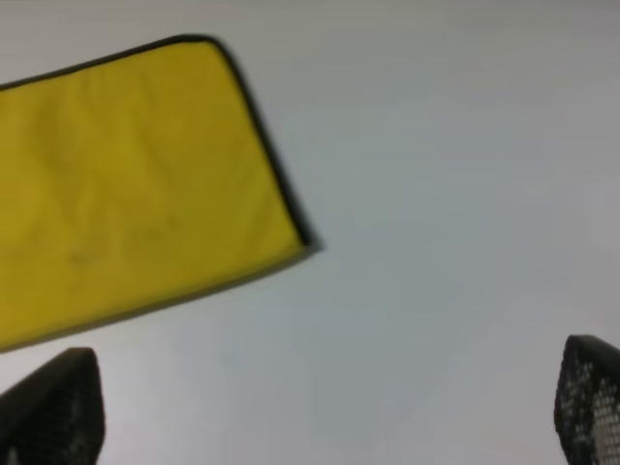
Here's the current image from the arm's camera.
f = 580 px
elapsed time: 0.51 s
Need the camera-distance difference: the spot at pixel x=488, y=149 minus the spot at pixel x=45, y=386. Measure in centimetres.
=> 41.1 cm.
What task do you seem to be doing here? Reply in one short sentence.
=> I seem to be handling a cloth on a table, perhaps to pick it up or fold it.
need distance the spot at pixel x=488, y=149 to the spot at pixel x=564, y=91
Measure in centimetres.
=> 10.1 cm.
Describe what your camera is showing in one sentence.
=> A yellow cloth with a dark border lies on a plain pale grey surface, with dark gripper parts visible at the lower corners.
the depth at the towel @ x=137, y=185 (centimetres)?
=> 50.3 cm.
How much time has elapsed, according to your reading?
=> 0.51 s
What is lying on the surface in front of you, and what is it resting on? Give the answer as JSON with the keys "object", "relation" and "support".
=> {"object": "yellow cloth", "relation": "on", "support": "pale grey surface"}
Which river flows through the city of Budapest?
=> The Danube
